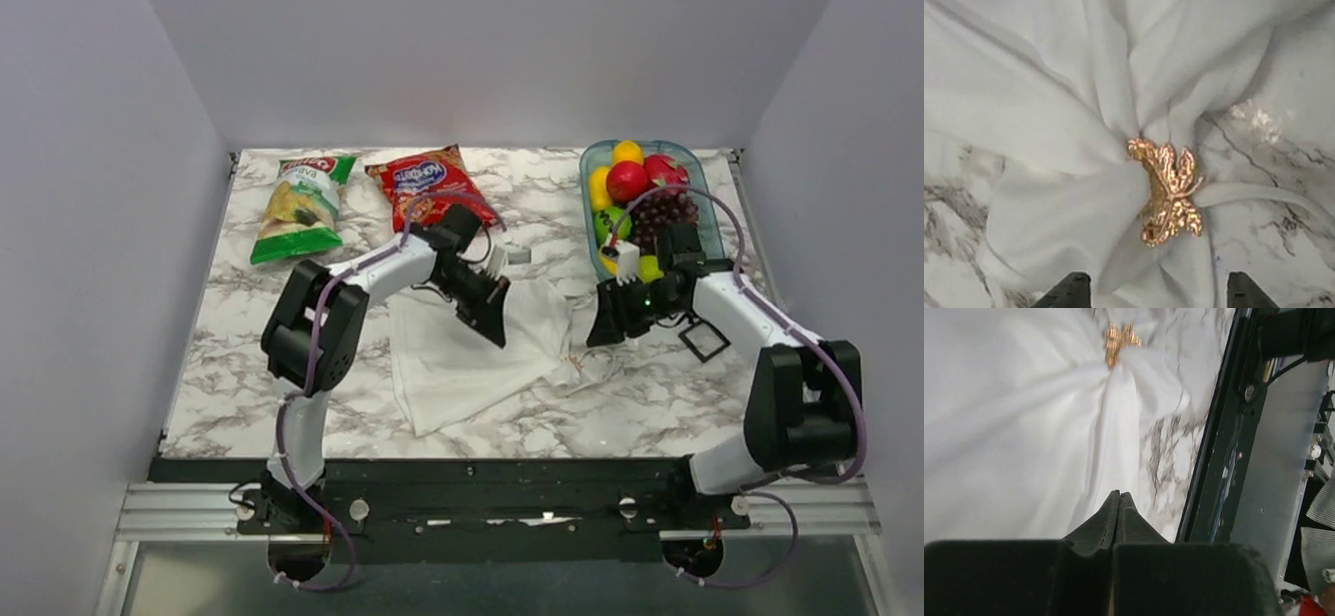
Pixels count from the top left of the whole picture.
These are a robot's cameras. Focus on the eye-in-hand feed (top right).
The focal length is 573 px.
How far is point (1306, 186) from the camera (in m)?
0.198
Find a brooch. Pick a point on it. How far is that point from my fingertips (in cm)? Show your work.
Where the fingertips would meet: at (1157, 286), depth ≈ 14.9 cm
Brooch: at (1167, 194), depth ≈ 21.5 cm
Ahead = object depth - fingertip depth = 21.5 - 14.9 = 6.6 cm
Right of the fingertips ≈ 0.1 cm
Down from the fingertips ≈ -2.6 cm
Distance = √(ahead² + right² + down²) = √(6.6² + 0.1² + (-2.6)²) = 7.1 cm
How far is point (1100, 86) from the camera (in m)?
0.206
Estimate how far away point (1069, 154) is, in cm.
21.5
